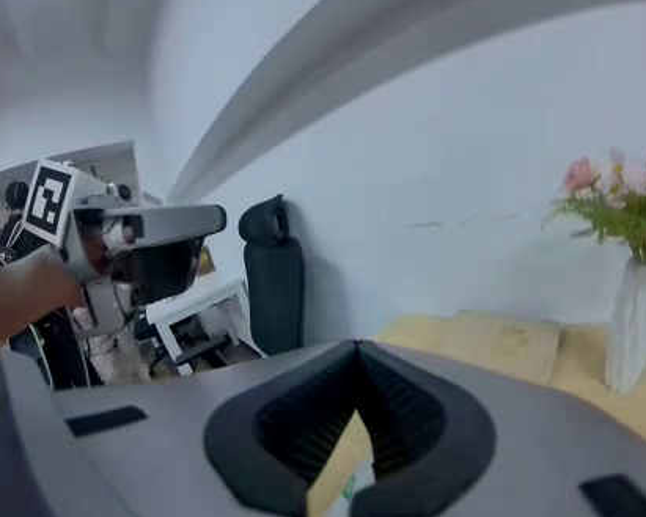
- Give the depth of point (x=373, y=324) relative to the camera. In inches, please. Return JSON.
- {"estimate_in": 31.1}
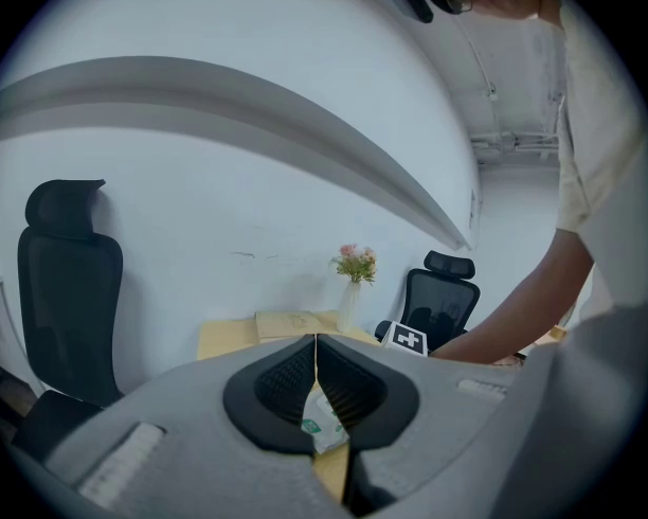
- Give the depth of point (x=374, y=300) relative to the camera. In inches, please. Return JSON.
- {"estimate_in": 39.6}
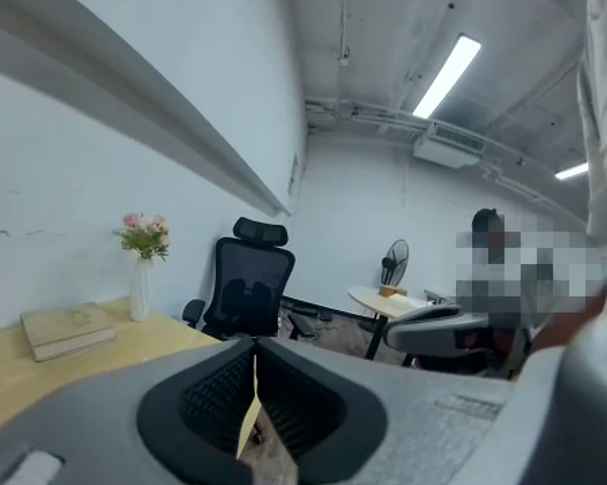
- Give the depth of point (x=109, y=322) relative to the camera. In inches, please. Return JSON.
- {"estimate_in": 14.7}
